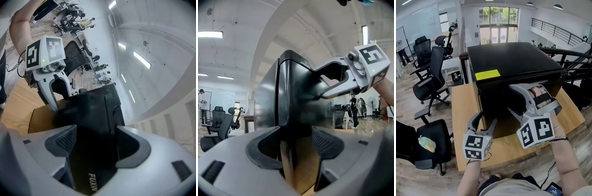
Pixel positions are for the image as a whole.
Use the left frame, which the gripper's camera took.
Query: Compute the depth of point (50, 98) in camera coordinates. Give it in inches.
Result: ~4.5 in
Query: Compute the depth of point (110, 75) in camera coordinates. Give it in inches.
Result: ~234.5 in
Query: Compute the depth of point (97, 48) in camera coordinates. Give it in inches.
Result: ~165.8 in
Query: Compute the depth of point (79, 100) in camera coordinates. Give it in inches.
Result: ~5.1 in
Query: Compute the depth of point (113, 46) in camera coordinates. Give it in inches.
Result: ~164.3 in
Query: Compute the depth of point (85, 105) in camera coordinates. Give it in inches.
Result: ~4.8 in
